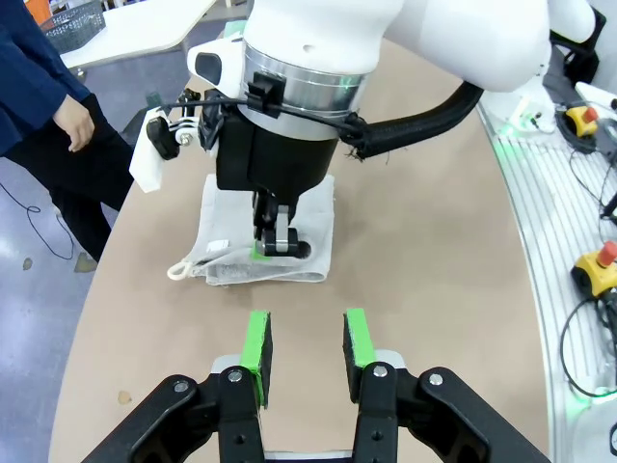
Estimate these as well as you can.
- the towel at column 309, row 231 camera depth (centimeters): 45.4
- the spot at pixel column 386, row 24-to-bare tabletop at column 424, row 251 depth gap (centimeters): 26.2
- the spot at pixel column 231, row 210 depth (from camera) (centimeters): 47.9
- less depth (the spot at pixel column 159, row 124 vs the spot at pixel column 558, row 101): spot at pixel column 159, row 124
- the towel at column 309, row 231 → the bare tabletop at column 424, row 251 length (centimeters): 15.1
- viewer distance to the spot at pixel column 251, row 95 (centimeters): 18.3
- the spot at pixel column 245, row 40/the spot at pixel column 128, row 376 closer to camera: spot at pixel column 245, row 40
